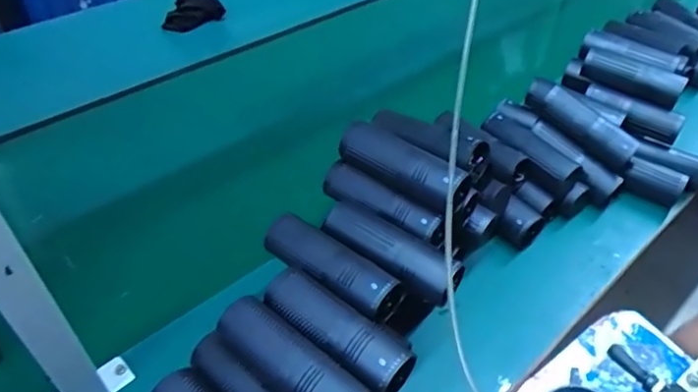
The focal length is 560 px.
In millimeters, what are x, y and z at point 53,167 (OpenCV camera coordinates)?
(-534, -51, 1055)

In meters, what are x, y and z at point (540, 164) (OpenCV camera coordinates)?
(0.278, -0.046, 0.805)

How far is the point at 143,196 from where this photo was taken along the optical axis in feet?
2.89

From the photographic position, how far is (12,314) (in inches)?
20.96

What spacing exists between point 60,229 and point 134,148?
1.142 ft

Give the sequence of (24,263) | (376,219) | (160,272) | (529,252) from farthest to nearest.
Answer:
(160,272), (529,252), (376,219), (24,263)

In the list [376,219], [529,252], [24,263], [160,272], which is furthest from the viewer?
[160,272]

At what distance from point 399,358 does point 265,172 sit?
1.759ft

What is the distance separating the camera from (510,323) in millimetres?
730

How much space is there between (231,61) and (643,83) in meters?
0.79

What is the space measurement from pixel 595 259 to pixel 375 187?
0.38 metres

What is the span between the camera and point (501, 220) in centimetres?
79.6

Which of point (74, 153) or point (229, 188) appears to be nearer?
point (229, 188)

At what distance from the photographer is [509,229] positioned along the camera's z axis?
795mm

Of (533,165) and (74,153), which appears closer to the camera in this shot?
(533,165)

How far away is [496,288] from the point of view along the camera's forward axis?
76.6 centimetres

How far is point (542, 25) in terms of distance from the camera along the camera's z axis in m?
2.13

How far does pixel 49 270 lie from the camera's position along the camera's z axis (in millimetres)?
819

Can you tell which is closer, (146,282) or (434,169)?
(434,169)

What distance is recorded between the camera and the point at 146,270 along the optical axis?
0.90 m

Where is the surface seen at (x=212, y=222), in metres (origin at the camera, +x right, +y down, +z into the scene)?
(-0.226, 0.045, 0.954)

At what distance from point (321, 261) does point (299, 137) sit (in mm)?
439

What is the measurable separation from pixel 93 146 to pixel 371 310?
74.5 centimetres
